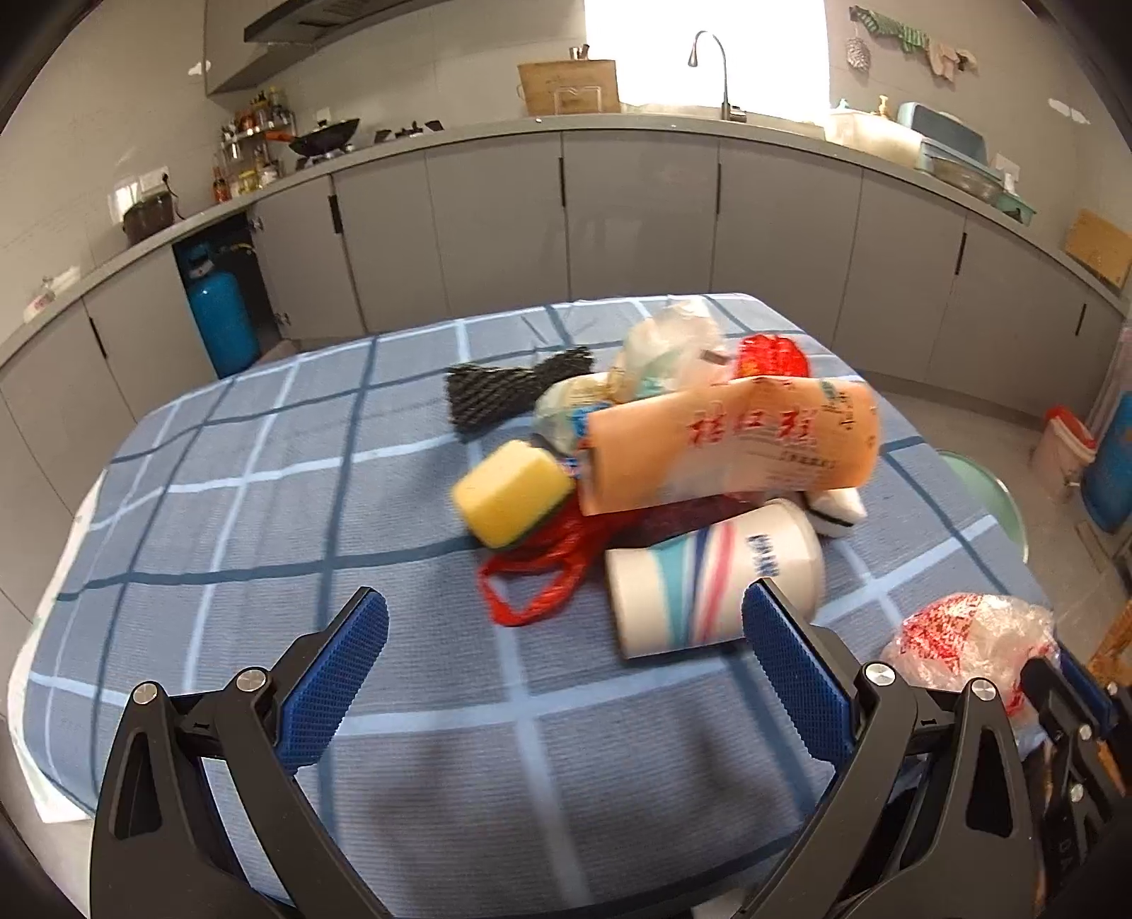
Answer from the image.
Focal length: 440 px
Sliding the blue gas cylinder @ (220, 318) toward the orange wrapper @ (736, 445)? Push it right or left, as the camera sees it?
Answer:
Right.
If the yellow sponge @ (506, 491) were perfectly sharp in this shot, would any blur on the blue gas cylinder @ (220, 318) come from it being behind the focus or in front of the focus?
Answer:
Behind the focus.
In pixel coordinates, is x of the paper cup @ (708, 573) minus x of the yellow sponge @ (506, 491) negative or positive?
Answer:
Positive.
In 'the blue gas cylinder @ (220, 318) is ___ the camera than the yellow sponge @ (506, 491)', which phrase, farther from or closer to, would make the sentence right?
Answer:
Farther from.
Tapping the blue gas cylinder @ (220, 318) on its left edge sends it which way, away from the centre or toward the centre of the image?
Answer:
Toward the centre.
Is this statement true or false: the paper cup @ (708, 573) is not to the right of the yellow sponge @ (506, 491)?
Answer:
False.
